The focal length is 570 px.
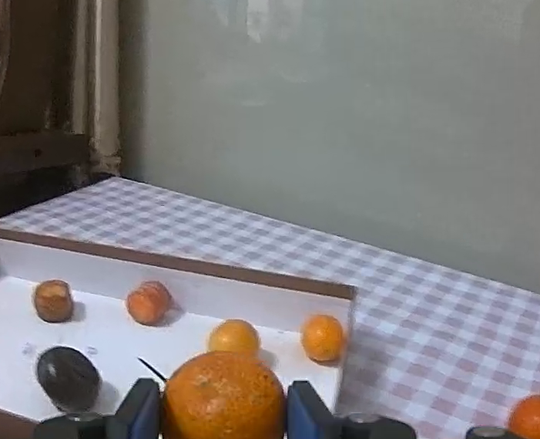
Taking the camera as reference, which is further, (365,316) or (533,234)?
(533,234)

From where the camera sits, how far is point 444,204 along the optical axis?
60.1cm

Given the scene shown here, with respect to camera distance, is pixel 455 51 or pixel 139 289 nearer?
pixel 139 289

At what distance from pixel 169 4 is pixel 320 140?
0.290 meters

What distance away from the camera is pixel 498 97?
0.543m

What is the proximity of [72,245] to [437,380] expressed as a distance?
30.4cm

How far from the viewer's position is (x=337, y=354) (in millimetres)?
385

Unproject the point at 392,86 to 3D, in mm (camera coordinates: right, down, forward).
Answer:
(134, -145, 605)

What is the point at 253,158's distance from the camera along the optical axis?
0.730 m

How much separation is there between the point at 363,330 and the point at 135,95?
1.751 feet

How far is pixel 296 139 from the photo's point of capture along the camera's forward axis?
68.9cm

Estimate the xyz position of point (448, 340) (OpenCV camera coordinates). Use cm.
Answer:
(14.3, 9.4, 43.6)

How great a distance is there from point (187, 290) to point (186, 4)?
1.484 ft

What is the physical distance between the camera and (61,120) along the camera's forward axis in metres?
0.802

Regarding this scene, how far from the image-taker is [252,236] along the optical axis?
623 mm

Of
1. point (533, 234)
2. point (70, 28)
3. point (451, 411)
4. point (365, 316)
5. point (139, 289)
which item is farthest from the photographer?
point (70, 28)

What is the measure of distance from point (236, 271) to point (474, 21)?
35.2cm

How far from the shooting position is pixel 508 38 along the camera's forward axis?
522mm

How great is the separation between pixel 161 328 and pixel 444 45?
15.63 inches

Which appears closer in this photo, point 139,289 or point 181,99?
point 139,289

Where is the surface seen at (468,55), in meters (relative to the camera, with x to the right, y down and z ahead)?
(0.204, -0.168, 0.549)

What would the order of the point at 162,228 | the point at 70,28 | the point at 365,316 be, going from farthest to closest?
the point at 70,28
the point at 162,228
the point at 365,316

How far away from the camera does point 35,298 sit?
410mm
